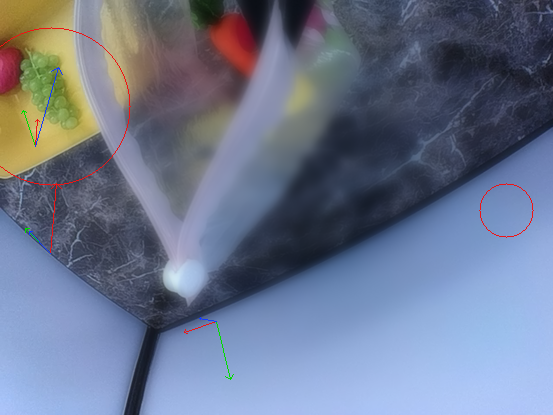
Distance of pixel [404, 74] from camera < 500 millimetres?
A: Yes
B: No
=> A
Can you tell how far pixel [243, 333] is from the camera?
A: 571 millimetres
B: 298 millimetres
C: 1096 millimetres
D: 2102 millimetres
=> A
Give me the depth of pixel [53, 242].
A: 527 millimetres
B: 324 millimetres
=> A
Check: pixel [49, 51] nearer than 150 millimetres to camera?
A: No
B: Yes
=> A
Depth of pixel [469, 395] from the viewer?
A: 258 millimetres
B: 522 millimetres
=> A
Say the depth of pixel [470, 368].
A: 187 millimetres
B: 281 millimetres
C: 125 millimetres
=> B
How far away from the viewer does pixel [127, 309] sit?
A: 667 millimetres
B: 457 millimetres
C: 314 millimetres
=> A
